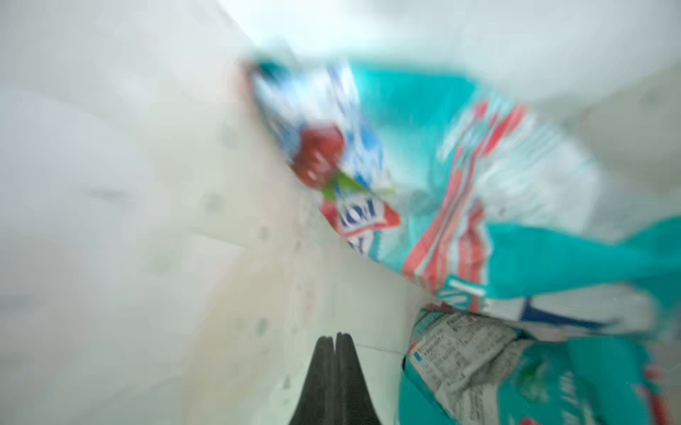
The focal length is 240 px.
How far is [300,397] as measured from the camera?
2.58 inches

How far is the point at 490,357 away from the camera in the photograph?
110mm

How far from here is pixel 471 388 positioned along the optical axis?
0.348 feet

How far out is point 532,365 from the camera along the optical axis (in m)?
0.091

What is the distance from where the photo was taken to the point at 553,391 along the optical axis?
0.081 metres

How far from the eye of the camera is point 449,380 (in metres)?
0.115

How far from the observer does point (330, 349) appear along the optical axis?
84mm

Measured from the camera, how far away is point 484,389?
0.101 meters

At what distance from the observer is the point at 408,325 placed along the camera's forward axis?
0.167m
